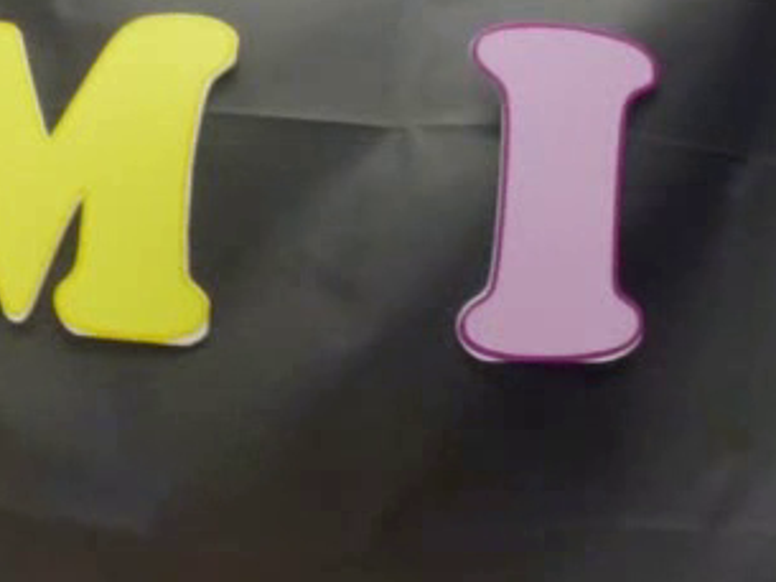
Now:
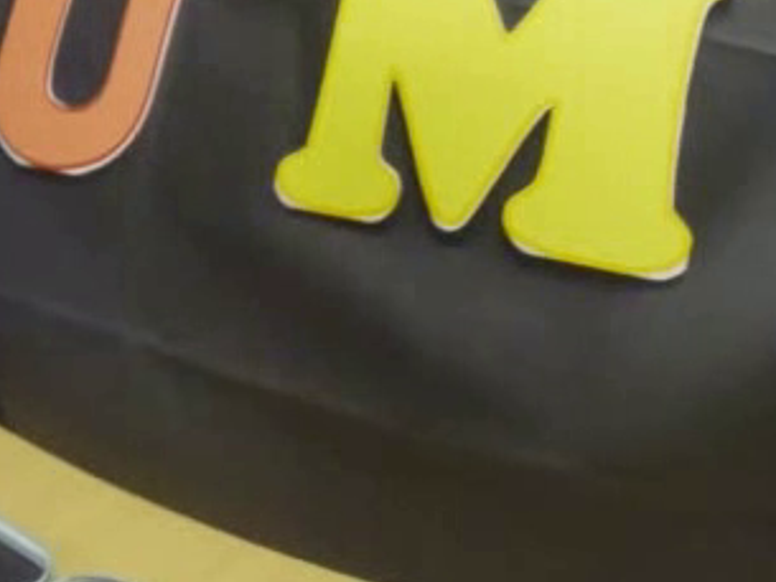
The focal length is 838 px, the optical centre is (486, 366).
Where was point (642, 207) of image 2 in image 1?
[163, 279]
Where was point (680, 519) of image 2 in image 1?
out of view
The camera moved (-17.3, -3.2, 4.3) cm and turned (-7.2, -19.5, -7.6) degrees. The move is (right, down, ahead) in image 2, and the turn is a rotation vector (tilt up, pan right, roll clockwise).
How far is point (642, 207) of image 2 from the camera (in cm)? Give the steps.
In image 1: (163, 279)
Lens distortion: too large to triangulate
Depth by eye ≈ 70.0 cm
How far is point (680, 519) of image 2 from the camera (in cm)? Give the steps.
In image 1: out of view, so can't triangulate
Depth by eye ≈ 74.5 cm
